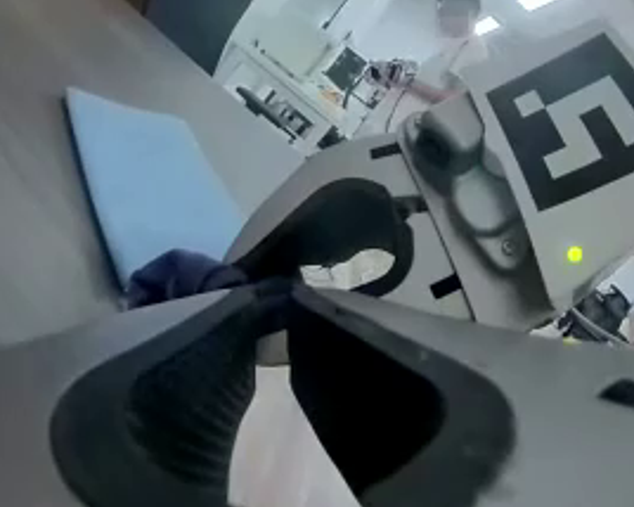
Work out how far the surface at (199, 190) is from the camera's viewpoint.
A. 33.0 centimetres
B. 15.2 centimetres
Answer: A
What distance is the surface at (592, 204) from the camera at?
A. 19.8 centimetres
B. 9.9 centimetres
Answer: B
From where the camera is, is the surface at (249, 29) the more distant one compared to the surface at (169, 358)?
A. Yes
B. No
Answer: A
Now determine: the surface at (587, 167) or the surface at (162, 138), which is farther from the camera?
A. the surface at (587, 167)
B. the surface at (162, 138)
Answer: B
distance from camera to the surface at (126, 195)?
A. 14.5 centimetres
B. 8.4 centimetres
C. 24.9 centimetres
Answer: C
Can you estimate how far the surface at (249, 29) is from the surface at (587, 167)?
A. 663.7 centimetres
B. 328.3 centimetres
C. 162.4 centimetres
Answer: C
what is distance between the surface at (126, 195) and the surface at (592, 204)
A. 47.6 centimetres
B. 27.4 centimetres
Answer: B
